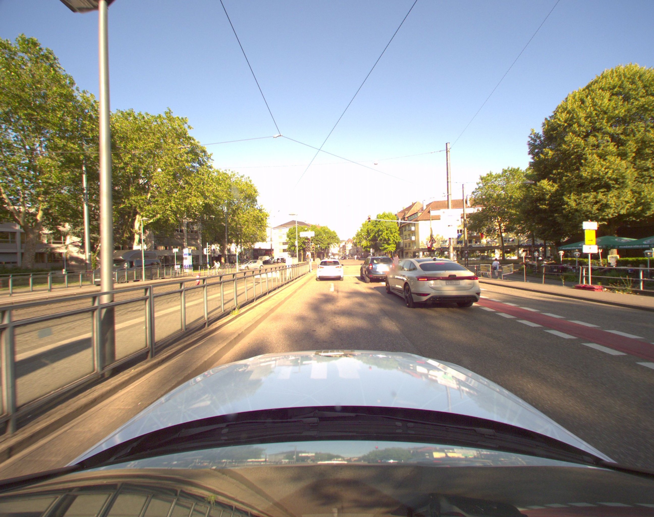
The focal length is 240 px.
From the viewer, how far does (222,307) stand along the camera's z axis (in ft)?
18.0

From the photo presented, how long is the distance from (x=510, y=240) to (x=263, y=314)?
73025 millimetres

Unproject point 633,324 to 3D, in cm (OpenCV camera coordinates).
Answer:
(663, 146, 537)

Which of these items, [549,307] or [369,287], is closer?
[549,307]

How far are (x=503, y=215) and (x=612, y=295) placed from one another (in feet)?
118

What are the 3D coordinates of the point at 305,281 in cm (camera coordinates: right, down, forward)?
(-158, 148, 1489)

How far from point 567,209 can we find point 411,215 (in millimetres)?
54019

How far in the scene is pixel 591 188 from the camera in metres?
22.2

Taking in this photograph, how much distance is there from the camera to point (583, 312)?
6.49m

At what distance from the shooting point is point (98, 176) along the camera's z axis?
9.12 feet

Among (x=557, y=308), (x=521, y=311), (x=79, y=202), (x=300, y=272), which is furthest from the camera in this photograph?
(x=79, y=202)

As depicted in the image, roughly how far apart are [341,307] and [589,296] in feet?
28.4

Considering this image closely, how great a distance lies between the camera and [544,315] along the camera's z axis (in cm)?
619

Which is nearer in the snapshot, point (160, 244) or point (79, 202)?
point (79, 202)

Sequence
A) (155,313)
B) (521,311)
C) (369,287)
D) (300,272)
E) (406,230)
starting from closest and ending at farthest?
(155,313)
(521,311)
(369,287)
(300,272)
(406,230)

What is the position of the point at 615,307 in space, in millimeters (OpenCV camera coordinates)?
(8363, 1477, 7207)

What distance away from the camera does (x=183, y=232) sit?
57.6 metres

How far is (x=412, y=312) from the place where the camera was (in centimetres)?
687

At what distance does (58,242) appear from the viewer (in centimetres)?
4164

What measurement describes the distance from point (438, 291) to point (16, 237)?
60291mm

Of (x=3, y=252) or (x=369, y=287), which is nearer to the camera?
(x=369, y=287)

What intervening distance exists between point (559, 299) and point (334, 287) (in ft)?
29.4

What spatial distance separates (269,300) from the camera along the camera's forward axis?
8.39 meters
